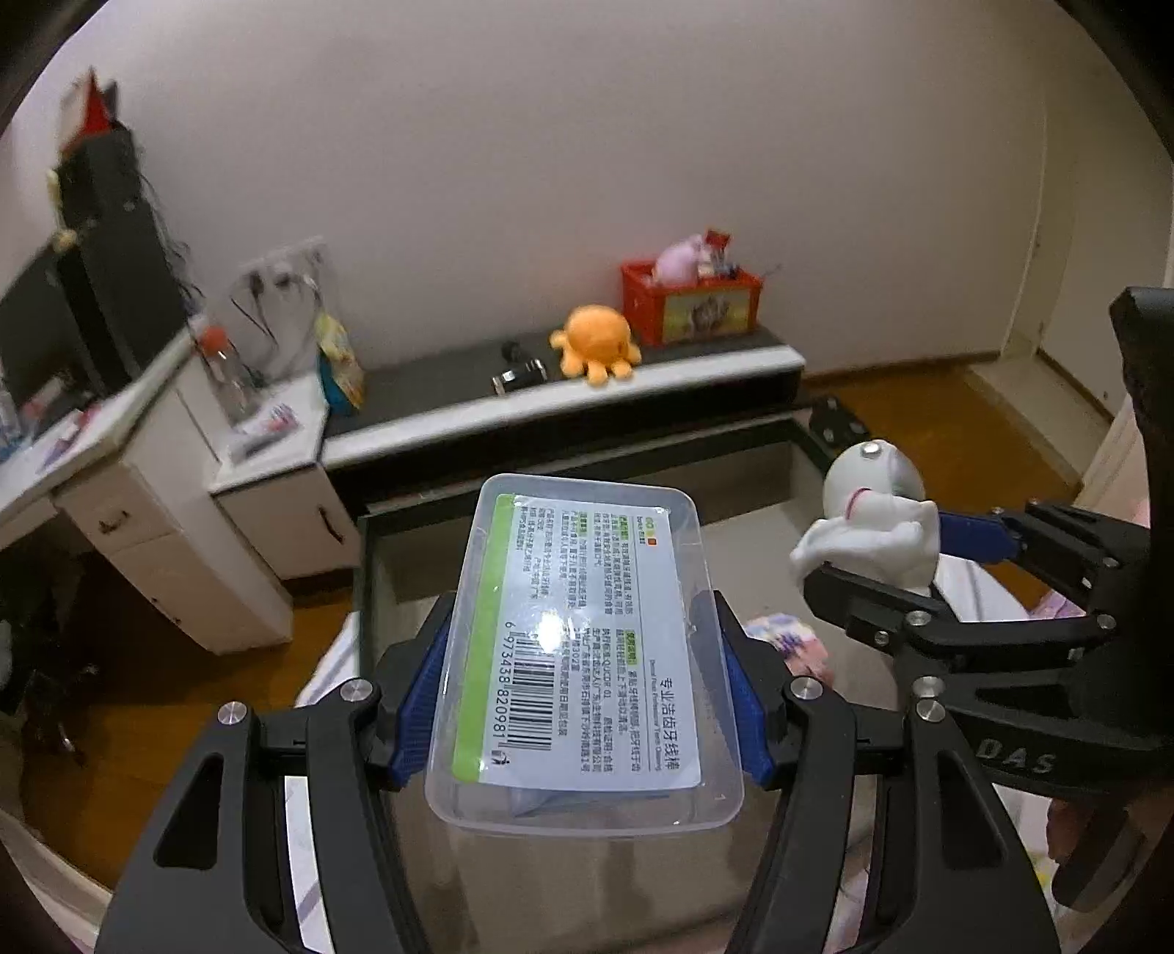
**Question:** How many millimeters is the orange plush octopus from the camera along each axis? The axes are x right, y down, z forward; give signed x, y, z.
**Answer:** (37, -304, 923)

